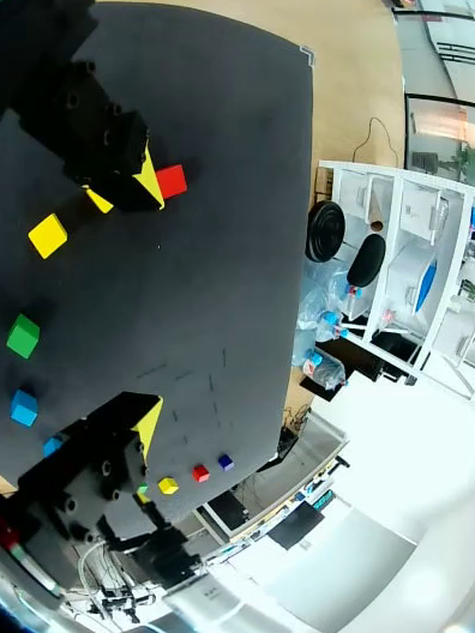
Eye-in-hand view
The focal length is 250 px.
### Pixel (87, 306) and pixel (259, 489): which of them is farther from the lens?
pixel (259, 489)

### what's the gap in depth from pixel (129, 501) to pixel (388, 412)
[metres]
1.58 m

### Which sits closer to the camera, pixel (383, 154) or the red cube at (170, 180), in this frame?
the red cube at (170, 180)

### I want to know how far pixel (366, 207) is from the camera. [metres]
1.19 m

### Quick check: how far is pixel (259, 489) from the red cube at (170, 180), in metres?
3.37 m

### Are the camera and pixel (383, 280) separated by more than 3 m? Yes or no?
no

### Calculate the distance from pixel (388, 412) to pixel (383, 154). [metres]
2.50 m

